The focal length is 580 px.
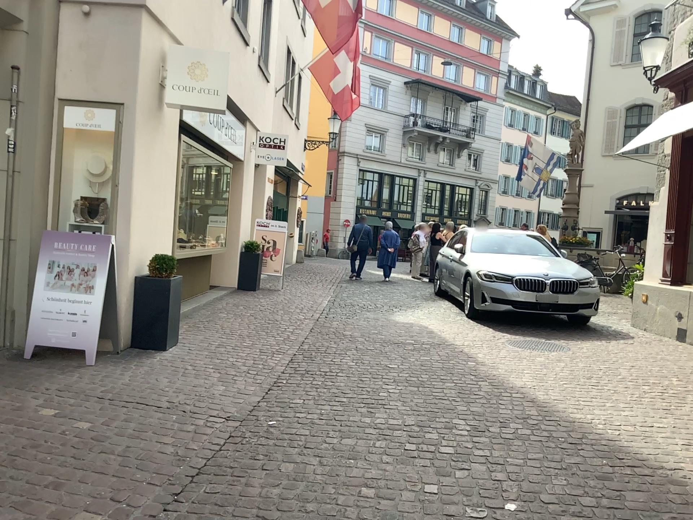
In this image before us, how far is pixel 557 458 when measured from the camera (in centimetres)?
341

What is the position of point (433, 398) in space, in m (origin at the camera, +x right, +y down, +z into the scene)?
(0.73, 1.10, 4.58)

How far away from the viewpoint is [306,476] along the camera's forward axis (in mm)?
3109

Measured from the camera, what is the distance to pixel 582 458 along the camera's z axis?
341 cm

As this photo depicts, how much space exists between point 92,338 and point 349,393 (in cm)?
223

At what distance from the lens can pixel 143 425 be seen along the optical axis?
3699 mm

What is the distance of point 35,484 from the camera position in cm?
283

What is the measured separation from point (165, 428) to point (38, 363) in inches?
74.6

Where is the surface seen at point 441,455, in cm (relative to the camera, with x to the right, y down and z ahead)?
(60, 116, 344)

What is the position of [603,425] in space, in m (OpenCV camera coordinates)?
(1.82, 1.14, 3.99)

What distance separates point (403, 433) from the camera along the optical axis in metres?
3.79

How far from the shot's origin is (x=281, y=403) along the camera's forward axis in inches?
171

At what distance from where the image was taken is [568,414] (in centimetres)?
421

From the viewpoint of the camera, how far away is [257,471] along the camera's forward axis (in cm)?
316
